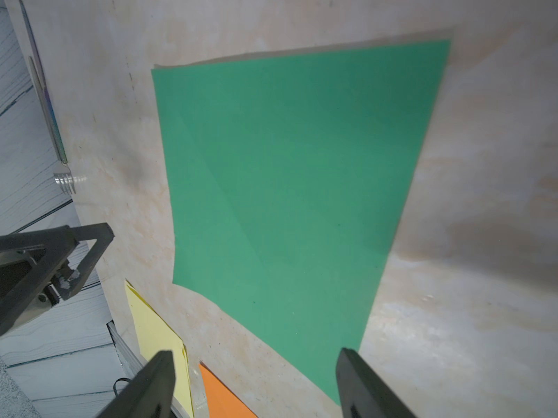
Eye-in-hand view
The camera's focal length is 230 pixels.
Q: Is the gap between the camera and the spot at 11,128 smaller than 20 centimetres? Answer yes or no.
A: no
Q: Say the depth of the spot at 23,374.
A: 52.3 centimetres
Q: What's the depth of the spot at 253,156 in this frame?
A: 14.8 centimetres
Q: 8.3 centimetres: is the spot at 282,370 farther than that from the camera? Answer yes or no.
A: yes
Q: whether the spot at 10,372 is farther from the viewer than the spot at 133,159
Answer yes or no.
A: yes
